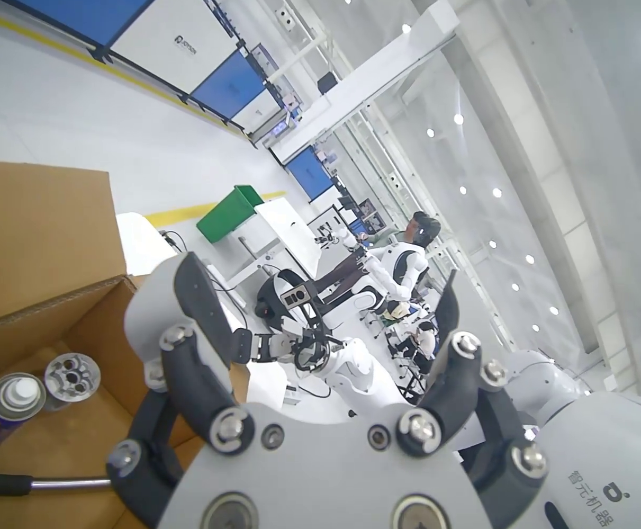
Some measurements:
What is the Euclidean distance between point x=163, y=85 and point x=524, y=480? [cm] 417.8
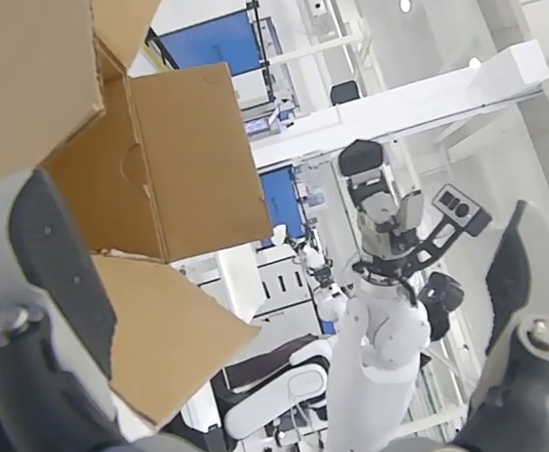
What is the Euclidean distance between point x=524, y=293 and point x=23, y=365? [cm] 9.2
